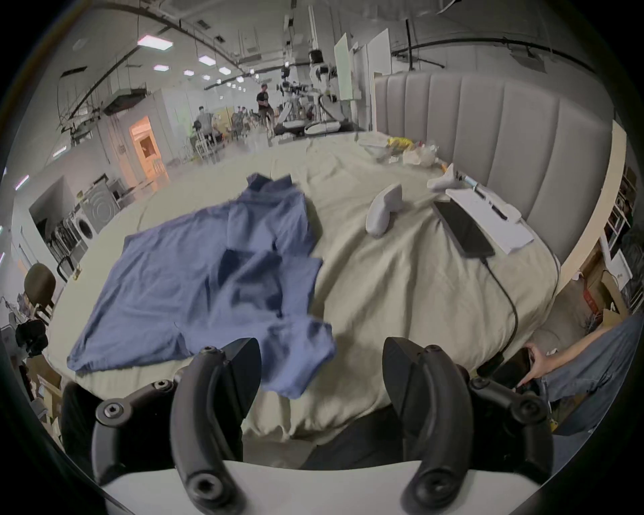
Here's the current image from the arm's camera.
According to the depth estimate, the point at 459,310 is 0.201 metres from the camera.
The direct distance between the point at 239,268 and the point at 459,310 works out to 0.321 metres.
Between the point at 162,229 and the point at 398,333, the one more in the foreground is the point at 398,333.
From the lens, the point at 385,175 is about 0.479 metres away.
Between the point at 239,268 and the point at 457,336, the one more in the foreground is the point at 457,336.
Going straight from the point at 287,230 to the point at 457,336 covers 0.301 metres.
